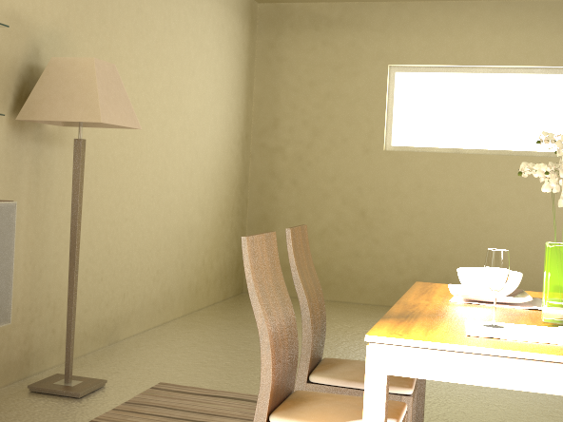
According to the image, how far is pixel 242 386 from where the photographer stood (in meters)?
4.86

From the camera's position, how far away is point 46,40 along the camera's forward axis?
469 cm

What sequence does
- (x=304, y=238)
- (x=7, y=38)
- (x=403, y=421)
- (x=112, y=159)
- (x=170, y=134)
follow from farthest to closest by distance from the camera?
(x=170, y=134)
(x=112, y=159)
(x=7, y=38)
(x=304, y=238)
(x=403, y=421)

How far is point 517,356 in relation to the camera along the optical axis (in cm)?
222

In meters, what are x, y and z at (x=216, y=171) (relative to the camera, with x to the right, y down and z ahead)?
(-0.60, -0.36, 7.68)

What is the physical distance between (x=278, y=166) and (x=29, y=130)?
424 cm

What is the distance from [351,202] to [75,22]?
4.08m

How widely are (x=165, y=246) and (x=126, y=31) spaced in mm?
1768

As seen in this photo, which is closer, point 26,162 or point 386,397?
point 386,397

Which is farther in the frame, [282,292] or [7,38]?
[7,38]

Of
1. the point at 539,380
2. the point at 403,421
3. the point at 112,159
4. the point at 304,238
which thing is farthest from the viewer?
the point at 112,159

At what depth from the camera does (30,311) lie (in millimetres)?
4724

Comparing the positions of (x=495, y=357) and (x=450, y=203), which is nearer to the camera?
(x=495, y=357)

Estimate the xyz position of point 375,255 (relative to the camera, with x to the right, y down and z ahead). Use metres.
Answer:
(0.92, 0.43, 8.39)

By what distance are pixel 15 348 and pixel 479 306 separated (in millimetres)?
2708

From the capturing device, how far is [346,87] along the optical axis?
27.6 ft

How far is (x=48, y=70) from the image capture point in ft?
14.4

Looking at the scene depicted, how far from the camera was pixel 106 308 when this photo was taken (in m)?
5.67

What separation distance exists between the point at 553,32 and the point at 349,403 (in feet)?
20.0

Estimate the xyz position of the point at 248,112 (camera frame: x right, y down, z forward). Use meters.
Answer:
(-0.33, -1.00, 8.54)

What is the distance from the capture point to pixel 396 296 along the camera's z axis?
27.4 ft

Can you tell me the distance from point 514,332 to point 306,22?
6.43 metres

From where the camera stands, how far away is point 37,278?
15.7ft
